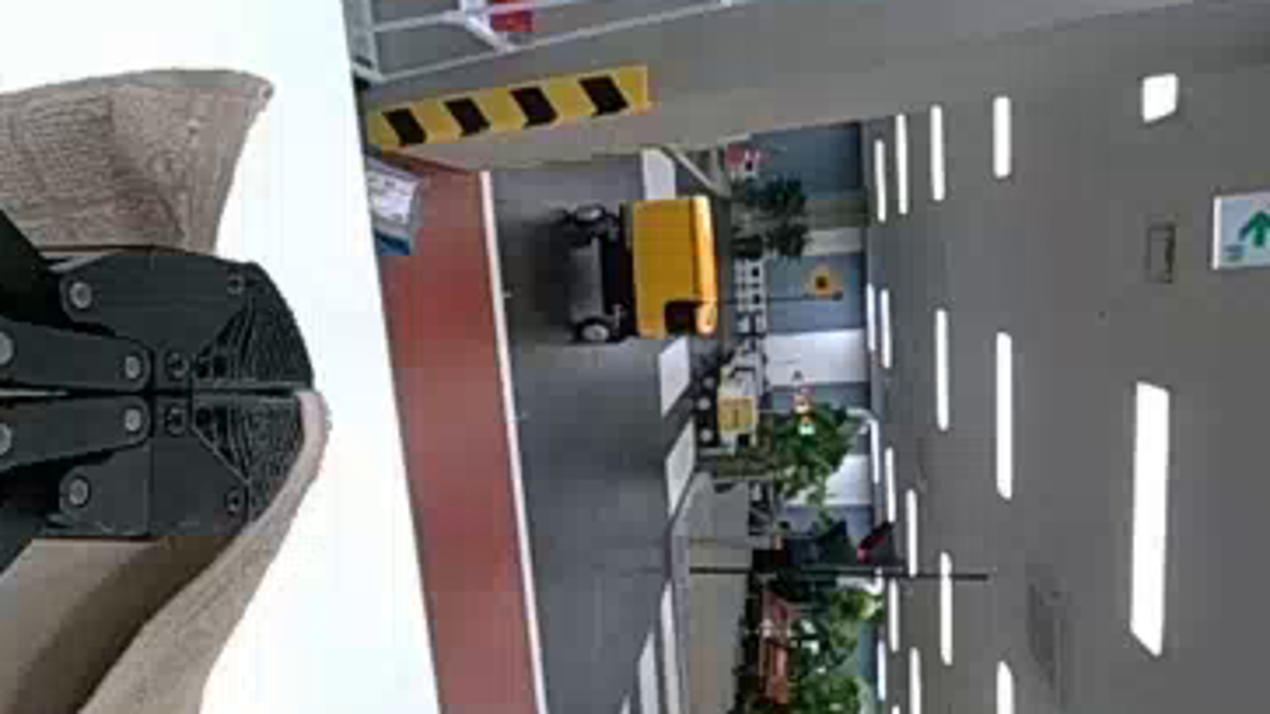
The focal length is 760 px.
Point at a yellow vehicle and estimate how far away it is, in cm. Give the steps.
Location: (676, 271)
Edge pixels: (637, 204), (647, 336)
Span in pixels = √((647 - 637)² + (336 - 204)²) = 132 px
Physical span ≈ 69.8 cm
Distance from the camera = focal length × physical span / span in pixels = 760 × 69.8 / 132 = 401.9 cm
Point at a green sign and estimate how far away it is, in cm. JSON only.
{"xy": [1261, 232], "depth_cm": 232.5}
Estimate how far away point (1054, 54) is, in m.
1.83
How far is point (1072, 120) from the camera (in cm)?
421.1
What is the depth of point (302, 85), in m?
0.52
